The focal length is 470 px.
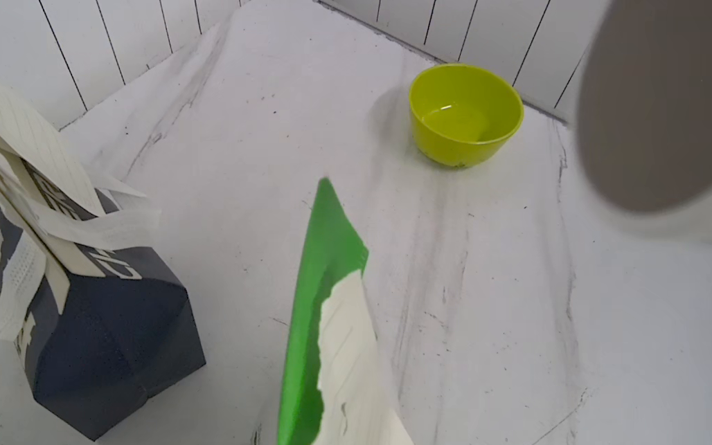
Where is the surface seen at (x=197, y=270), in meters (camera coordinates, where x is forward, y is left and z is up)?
(0.399, 0.141, -0.041)

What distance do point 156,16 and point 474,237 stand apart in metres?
0.433

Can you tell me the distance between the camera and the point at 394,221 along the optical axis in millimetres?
463

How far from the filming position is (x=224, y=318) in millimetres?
377

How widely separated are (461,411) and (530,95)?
449 mm

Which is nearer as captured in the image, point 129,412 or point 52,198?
point 52,198

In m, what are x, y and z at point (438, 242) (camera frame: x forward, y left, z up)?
(0.454, -0.074, -0.021)

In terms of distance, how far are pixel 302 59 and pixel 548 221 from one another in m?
0.327

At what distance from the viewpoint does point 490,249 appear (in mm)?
458

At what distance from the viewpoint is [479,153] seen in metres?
0.486

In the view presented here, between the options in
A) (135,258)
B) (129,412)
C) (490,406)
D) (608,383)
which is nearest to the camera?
(135,258)

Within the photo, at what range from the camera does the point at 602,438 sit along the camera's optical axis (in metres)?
0.365

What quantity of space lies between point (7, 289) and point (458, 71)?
1.523 ft

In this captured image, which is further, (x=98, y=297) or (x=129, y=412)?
(x=129, y=412)

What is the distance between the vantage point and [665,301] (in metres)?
0.449

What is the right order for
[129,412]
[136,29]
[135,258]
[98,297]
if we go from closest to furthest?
[98,297], [135,258], [129,412], [136,29]

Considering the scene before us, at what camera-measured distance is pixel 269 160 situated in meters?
0.489

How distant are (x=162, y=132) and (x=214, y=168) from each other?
0.252 ft

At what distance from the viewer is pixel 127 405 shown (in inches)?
11.79

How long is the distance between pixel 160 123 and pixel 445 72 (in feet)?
1.008

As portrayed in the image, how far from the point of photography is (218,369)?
0.350m

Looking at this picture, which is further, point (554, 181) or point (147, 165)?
point (554, 181)

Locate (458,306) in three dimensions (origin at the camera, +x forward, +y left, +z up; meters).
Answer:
(0.416, -0.087, -0.071)
